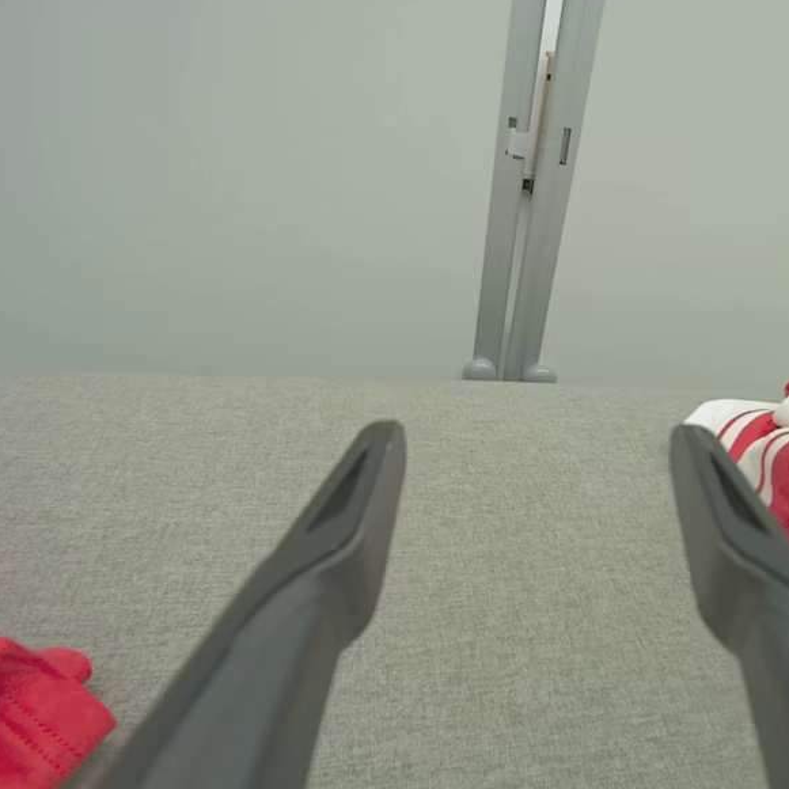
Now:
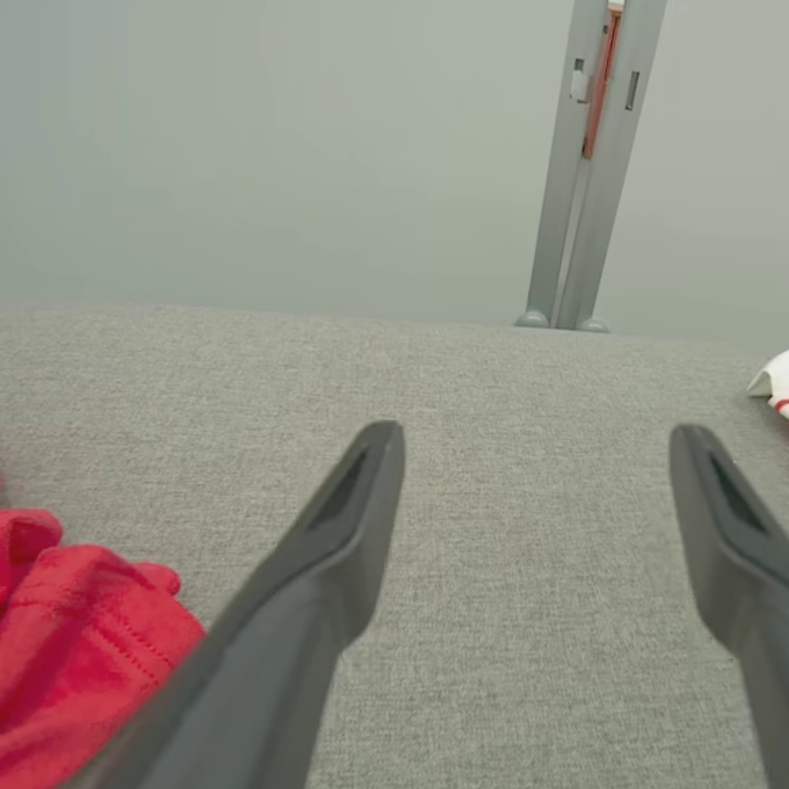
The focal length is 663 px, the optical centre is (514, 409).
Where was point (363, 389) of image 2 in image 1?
[292, 454]
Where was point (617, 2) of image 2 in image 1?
[549, 51]
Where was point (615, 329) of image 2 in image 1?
[561, 375]
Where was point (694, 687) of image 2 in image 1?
[609, 744]
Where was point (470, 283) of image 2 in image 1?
[415, 334]
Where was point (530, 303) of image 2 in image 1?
[476, 351]
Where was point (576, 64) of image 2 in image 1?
[510, 122]
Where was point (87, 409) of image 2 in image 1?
[9, 487]
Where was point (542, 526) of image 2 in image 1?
[465, 587]
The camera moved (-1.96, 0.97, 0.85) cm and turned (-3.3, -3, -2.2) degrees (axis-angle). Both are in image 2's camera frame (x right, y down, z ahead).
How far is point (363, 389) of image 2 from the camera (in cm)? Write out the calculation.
Match in image 1: (292, 454)
Lens distortion: small
Corrected for the turn = (292, 454) rotated by (3.3, 3, 2.2) degrees = (330, 408)
Shift in x = 330 − 363 = -33 px
Pixels from centre = 330 − 514 = -184 px
Depth = (focal length × move right − pixels from centre × move ahead) ÷ shift = (663 × (-1.96) − (-184) × 0.85) ÷ (-33) = (-1299.48 − (-156.4)) ÷ (-33) = -1143.08 ÷ (-33) = 34.6 cm
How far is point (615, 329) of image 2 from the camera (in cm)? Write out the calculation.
Match in image 1: (561, 375)
Lens distortion: small
Corrected for the turn = (561, 375) rotated by (3.3, 3, 2.2) degrees = (598, 339)
Shift in x = 598 − 615 = -17 px
Pixels from centre = 598 − 514 = 84 px
Depth = (focal length × move right − pixels from centre × move ahead) ÷ shift = (663 × (-1.96) − 84 × 0.85) ÷ (-17) = (-1299.48 − 71.4) ÷ (-17) = -1370.88 ÷ (-17) = 80.6 cm
